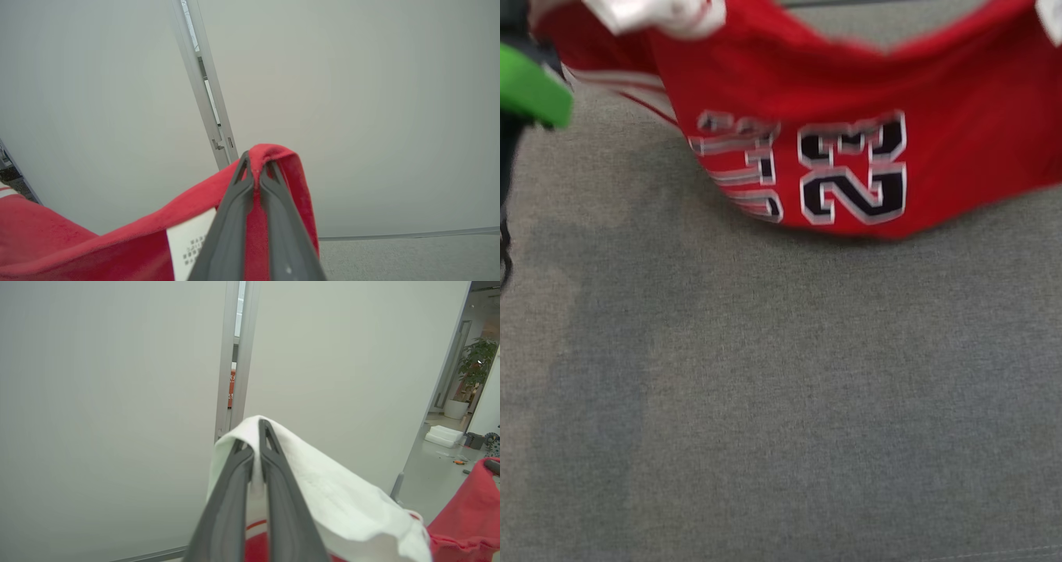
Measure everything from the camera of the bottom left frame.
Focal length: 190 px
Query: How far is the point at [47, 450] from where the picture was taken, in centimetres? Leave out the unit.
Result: 41.9
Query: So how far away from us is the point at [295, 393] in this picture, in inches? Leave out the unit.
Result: 23.8
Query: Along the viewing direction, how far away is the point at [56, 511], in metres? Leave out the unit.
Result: 0.464
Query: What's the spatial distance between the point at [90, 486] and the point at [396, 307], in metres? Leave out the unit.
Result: 1.109
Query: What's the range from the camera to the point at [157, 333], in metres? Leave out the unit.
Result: 0.432
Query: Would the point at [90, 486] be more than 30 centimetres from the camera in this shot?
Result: yes
